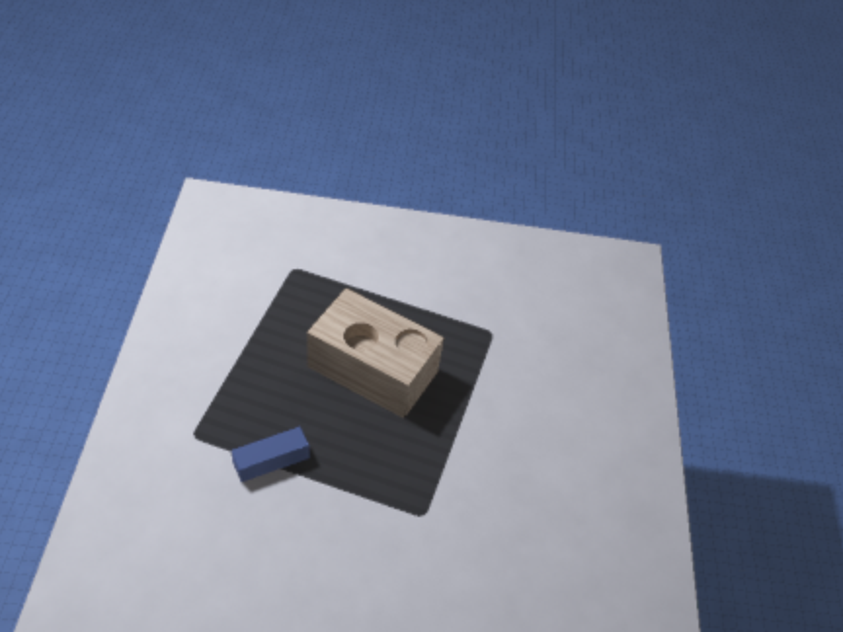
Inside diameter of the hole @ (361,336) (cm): 4.2 cm
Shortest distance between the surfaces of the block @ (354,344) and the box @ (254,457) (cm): 9.1 cm
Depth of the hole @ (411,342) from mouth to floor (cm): 0.8 cm
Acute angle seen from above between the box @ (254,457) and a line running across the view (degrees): 26 degrees
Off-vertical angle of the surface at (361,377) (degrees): 0 degrees
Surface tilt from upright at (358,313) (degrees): 89 degrees
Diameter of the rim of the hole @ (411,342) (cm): 4.0 cm
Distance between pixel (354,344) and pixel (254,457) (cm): 18.5 cm
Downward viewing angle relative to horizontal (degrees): 50 degrees
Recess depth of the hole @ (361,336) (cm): 2.4 cm
